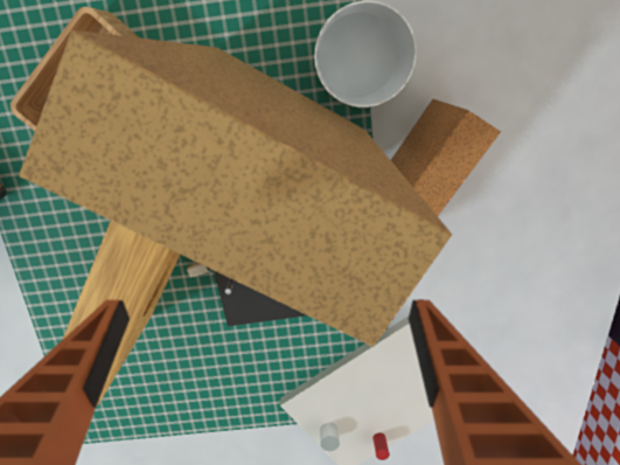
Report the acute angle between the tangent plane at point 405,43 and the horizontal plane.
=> 87°
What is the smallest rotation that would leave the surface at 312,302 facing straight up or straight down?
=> 0°
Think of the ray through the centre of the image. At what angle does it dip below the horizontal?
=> 68°
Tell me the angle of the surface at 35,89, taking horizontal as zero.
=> 89°
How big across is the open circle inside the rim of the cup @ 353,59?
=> 0.07 meters
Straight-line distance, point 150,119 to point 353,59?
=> 0.25 meters
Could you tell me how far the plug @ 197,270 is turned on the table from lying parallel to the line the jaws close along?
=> 19°
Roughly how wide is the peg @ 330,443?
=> 0.02 meters
